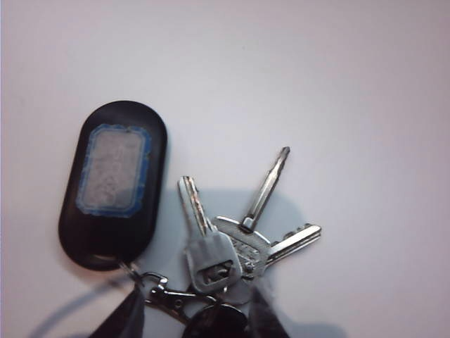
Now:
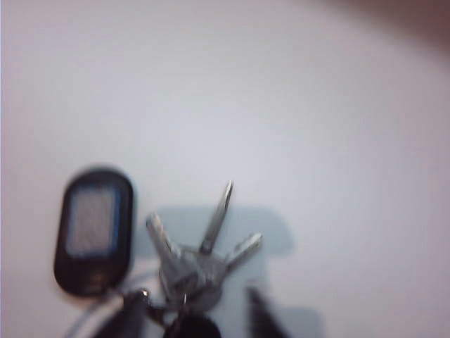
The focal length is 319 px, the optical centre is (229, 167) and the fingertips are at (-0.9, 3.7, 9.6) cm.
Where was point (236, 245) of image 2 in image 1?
[286, 233]
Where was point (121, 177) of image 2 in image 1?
[155, 114]
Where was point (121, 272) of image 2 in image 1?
[142, 242]
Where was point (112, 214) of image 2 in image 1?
[139, 162]
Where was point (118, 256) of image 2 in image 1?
[141, 220]
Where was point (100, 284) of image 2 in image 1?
[115, 255]
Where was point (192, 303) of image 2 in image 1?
[223, 296]
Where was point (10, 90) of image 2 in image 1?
out of view
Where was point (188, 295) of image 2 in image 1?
[219, 286]
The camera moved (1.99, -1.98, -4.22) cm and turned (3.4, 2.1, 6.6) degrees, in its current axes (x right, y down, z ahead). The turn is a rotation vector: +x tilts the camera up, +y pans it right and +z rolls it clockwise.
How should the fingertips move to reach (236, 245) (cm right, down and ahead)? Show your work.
In image 1: (286, 233)
Lens distortion: small
Corrected for the turn = (286, 233) rotated by (-3.4, -2.1, -6.6) degrees = (283, 246)
Parallax in x = 283 - 236 = 47 px
Pixels from centre = 283 - 229 = 54 px
Depth = (focal length × move right - pixels from centre × move ahead) / parallax = (319 × 1.99 - 54 × (-4.22)) / 47 = (634.81 - (-227.88)) / 47 = 862.69 / 47 = 18.4 cm
Right of the camera = (x - centre x) × depth / focal length = (236 - 229) × 18.4 / 319 = 0.4 cm
Down from the camera = (y - centre y) × depth / focal length = (245 - 167) × 18.4 / 319 = 4.5 cm
From the fingertips = (right, down, depth) - fingertips = (0.4, 4.5, 18.4) - (-0.9, 3.7, 9.6) = (1.3, 0.8, 8.8) cm
Between the fingers? no
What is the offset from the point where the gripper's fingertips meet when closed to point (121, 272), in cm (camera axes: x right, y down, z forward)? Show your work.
In image 1: (142, 242)
Lens distortion: small
Corrected for the turn = (142, 242) rotated by (-3.4, -2.1, -6.6) degrees = (138, 274)
Parallax in x = 138 - 121 = 17 px
Pixels from centre = 138 - 229 = -91 px
Depth = (focal length × move right - pixels from centre × move ahead) / parallax = (319 × 1.99 - (-91) × (-4.22)) / 17 = (634.81 - 384.02) / 17 = 250.79 / 17 = 14.8 cm
Right of the camera = (x - centre x) × depth / focal length = (121 - 229) × 14.8 / 319 = -5.0 cm
Down from the camera = (y - centre y) × depth / focal length = (272 - 167) × 14.8 / 319 = 4.9 cm
From the fingertips = (right, down, depth) - fingertips = (-5.0, 4.9, 14.8) - (-0.9, 3.7, 9.6) = (-4.1, 1.2, 5.2) cm
Between the fingers? no
